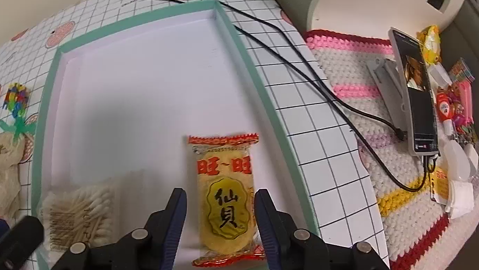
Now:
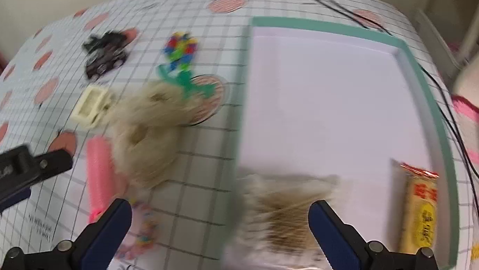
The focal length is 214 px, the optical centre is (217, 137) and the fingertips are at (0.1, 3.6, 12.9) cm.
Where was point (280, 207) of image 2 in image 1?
[57, 214]
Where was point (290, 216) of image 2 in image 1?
[64, 221]
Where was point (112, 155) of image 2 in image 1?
out of view
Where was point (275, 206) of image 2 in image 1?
[55, 214]
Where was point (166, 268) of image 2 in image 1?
out of view
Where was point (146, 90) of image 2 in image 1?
out of view
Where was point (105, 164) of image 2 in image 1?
out of view
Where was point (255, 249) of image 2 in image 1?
[48, 251]
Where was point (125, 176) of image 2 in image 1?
out of view
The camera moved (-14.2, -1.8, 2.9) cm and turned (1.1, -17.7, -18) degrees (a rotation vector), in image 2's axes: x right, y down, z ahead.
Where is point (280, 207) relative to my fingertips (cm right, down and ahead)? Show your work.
Match in image 1: (57, 214)
Lens distortion: too large to triangulate
Depth by eye ≈ 13.6 cm
Right of the camera ≈ 4.3 cm
Down from the camera ≈ 4.8 cm
From the fingertips = (right, down, depth) − fingertips = (4.3, 4.8, 13.6) − (0.1, 3.6, 12.9) = (4.2, 1.2, 0.7) cm
Between the fingers? maybe
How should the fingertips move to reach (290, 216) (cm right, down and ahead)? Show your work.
Match in image 1: (64, 221)
Lens distortion: too large to triangulate
Depth by eye ≈ 13.1 cm
Right of the camera ≈ 4.9 cm
Down from the camera ≈ 5.3 cm
From the fingertips = (right, down, depth) − fingertips = (4.9, 5.3, 13.1) − (0.1, 3.6, 12.9) = (4.8, 1.7, 0.2) cm
Between the fingers? maybe
